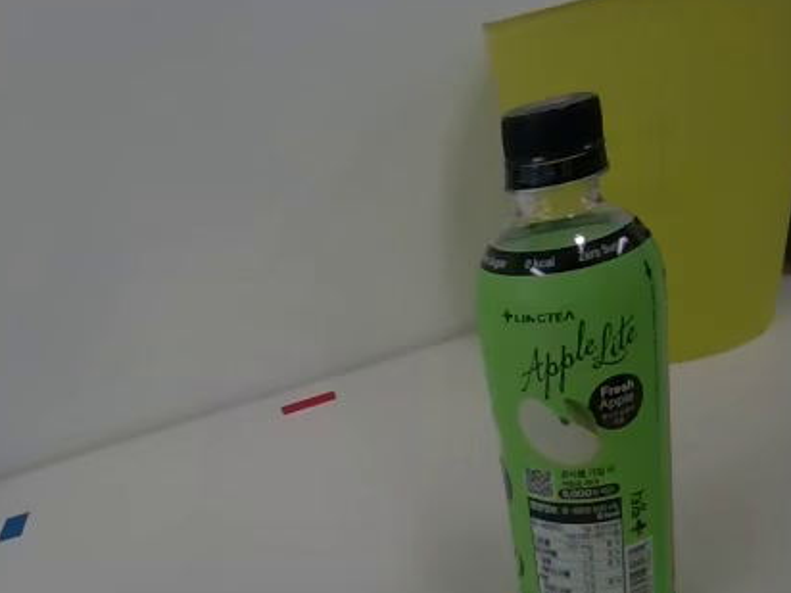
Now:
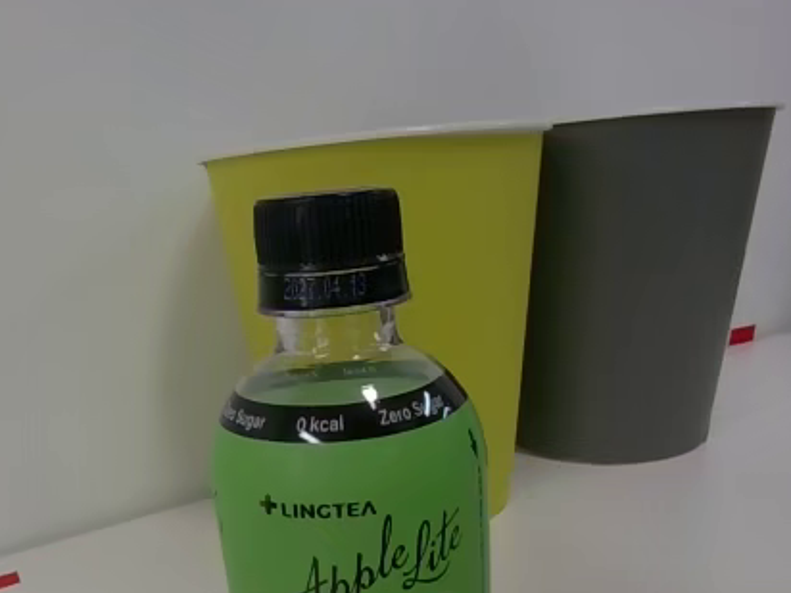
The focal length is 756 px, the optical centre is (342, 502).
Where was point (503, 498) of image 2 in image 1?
[767, 319]
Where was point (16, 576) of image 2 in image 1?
[333, 394]
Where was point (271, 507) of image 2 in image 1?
[509, 317]
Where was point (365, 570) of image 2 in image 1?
[567, 356]
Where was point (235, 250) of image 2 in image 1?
[509, 103]
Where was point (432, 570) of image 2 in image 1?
[614, 356]
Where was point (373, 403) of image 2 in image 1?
[581, 246]
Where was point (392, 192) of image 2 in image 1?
[594, 98]
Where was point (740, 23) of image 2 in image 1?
out of view
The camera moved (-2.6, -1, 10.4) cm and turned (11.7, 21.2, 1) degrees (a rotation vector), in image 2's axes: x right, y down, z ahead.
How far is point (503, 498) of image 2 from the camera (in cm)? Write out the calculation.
Same point in image 1: (767, 319)
Lens distortion: small
With the camera's turn undone = (767, 319) rotated by (-11.7, -21.2, -1) degrees = (442, 486)
Disparity in x = 442 - 503 = -61 px
Pixels from centre = 442 - 342 = 100 px
Depth = (focal length × move right - pixels from centre × move ahead) / disparity = (756 × (-2.6) - 100 × 10.4) / (-61) = (-1965.6 - 1040) / (-61) = -3005.6 / (-61) = 49.3 cm
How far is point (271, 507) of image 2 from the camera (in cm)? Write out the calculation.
Same point in image 1: (509, 317)
Lens distortion: small
With the camera's turn undone = (509, 317) rotated by (-11.7, -21.2, -1) degrees = (222, 477)
Disparity in x = 222 - 271 = -49 px
Pixels from centre = 222 - 342 = -120 px
Depth = (focal length × move right - pixels from centre × move ahead) / disparity = (756 × (-2.6) - (-120) × 10.4) / (-49) = (-1965.6 - (-1248)) / (-49) = -717.6 / (-49) = 14.6 cm
